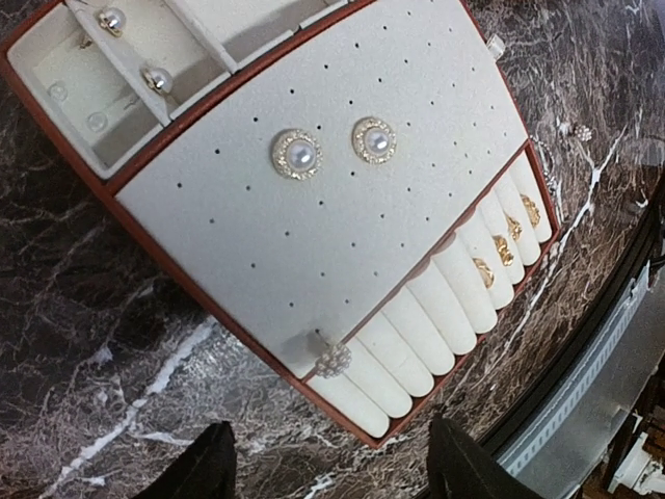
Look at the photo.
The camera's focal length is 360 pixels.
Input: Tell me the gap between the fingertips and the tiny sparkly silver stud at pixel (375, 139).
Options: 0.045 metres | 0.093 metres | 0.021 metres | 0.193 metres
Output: 0.093 metres
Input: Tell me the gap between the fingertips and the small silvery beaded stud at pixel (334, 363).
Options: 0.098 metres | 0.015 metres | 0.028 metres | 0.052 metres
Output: 0.028 metres
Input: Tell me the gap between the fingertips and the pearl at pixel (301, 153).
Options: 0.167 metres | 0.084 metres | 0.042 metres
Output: 0.084 metres
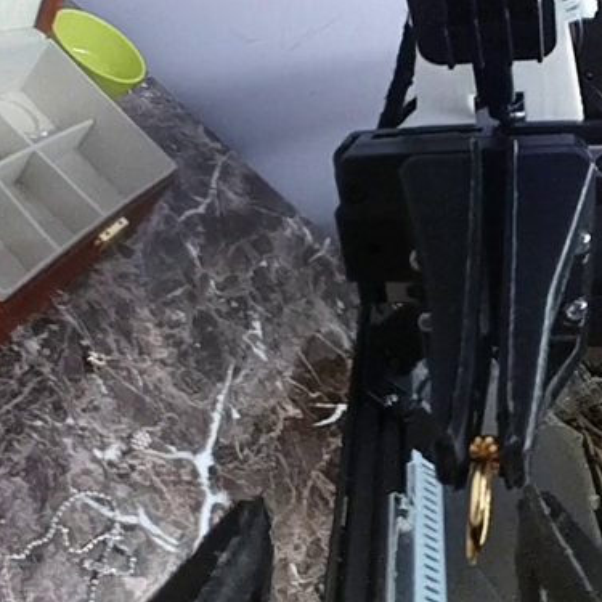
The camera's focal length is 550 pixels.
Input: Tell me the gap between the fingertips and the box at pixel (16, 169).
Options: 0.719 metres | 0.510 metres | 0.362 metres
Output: 0.362 metres
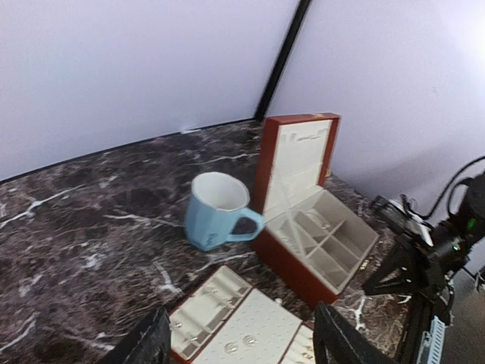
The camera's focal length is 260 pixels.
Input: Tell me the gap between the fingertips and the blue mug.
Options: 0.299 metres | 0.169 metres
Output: 0.299 metres
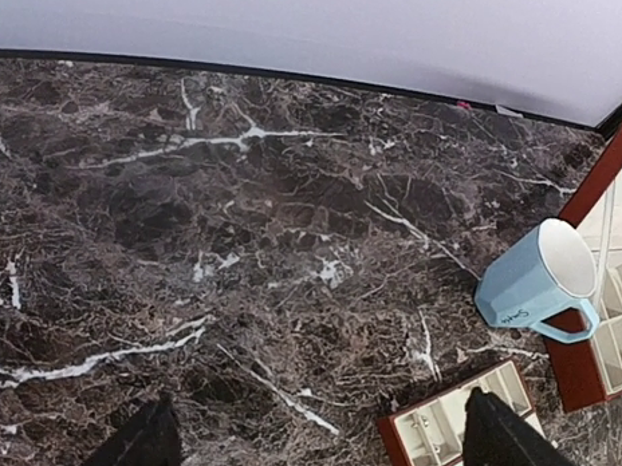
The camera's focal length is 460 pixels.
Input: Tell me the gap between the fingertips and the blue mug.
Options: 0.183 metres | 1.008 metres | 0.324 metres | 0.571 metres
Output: 0.324 metres
